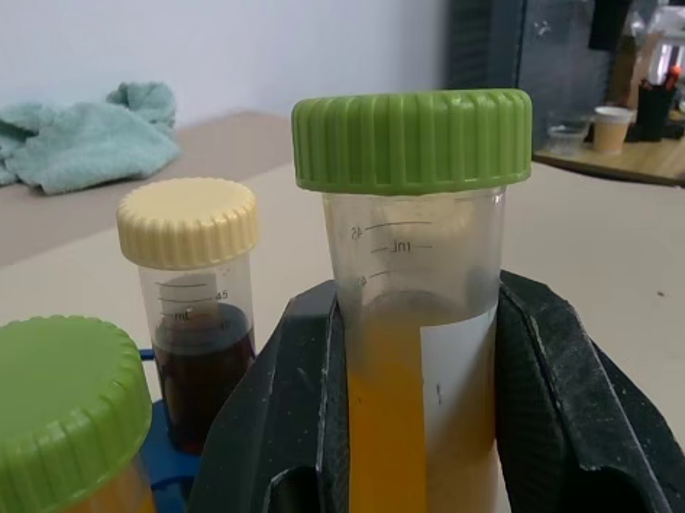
Query: Could you figure out which of pixel (202, 373) and pixel (446, 412) is farther away?
Result: The more distant is pixel (202, 373).
Query: In this picture, how far from the camera is the green cap located at (28, 461)?
Result: Roughly 7.4 cm from the viewpoint.
Query: Find out if pixel (259, 384) is farther than 5 cm from the camera
True or false?
Result: true
Query: What's the depth of pixel (272, 399) in this frame?
Result: Maybe 6.8 cm.
